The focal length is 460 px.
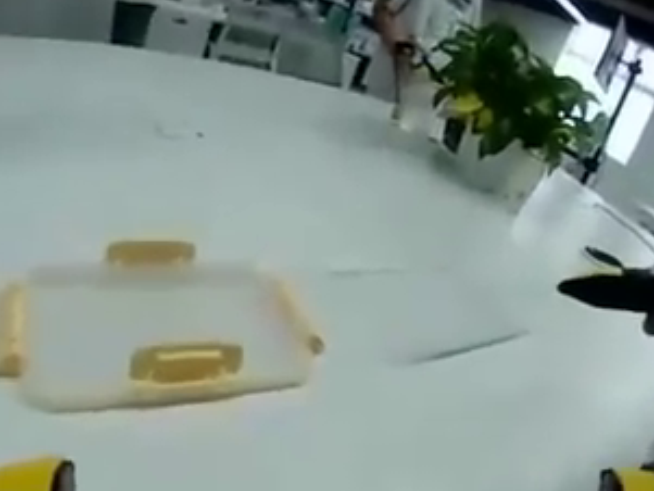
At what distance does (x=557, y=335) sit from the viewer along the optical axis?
17.62 inches

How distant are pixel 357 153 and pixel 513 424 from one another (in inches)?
21.54

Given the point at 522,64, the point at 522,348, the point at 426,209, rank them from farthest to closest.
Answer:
the point at 522,64, the point at 426,209, the point at 522,348

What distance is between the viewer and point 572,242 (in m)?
0.824

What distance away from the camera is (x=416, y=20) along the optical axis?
1515 mm

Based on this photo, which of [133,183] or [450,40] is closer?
[133,183]

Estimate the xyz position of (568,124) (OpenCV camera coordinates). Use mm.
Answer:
(459, -234, 773)

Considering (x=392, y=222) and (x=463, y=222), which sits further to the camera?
(x=463, y=222)

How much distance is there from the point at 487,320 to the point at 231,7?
301.5cm

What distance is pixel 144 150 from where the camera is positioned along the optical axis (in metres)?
0.480

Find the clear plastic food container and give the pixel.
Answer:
(151, 335)

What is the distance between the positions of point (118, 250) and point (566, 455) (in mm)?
347

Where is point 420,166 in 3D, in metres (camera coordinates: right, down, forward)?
(0.175, -0.150, 0.847)

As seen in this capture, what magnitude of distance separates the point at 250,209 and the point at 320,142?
12.83 inches

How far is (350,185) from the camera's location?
606mm

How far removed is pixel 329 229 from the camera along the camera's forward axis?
46.7cm

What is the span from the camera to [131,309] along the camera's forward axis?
27.0 cm

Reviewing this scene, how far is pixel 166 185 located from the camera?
42.8 cm
